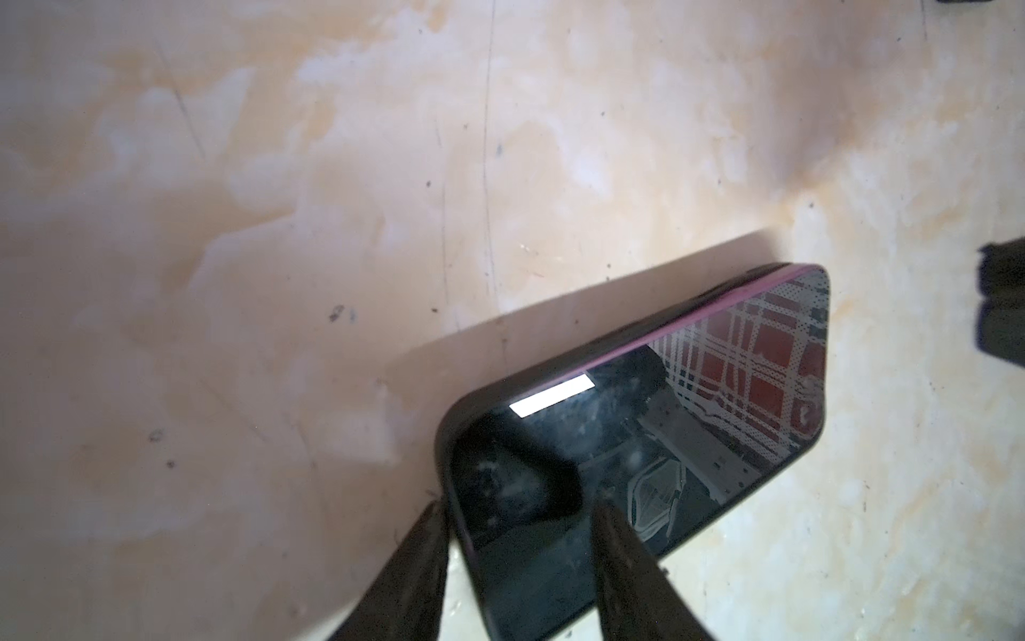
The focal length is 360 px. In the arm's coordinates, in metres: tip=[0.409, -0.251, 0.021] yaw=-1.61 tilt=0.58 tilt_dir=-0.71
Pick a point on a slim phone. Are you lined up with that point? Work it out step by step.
Slim phone: pixel (656, 421)
Where the gripper would land: (516, 524)
Gap right in the picture ≈ 0.046 m
Gap up in the picture ≈ 0.021 m
Picture right, in the arm's axes = (cos(yaw), sin(yaw)) = (cos(-1.61), sin(-1.61)) = (-0.039, -0.999)
Picture up, in the arm's axes = (-sin(yaw), cos(yaw)) = (0.999, -0.039)
Move = gap right * picture right + gap up * picture up = 0.046 * (-0.039, -0.999) + 0.021 * (0.999, -0.039) = (0.019, -0.047) m
New position = tip + move = (0.409, -0.251) + (0.019, -0.047) = (0.428, -0.298) m
Distance to move = sqrt(0.019^2 + (-0.047)^2) = 0.051 m
Lined up (within 0.02 m)? 0.051 >= 0.02, so no
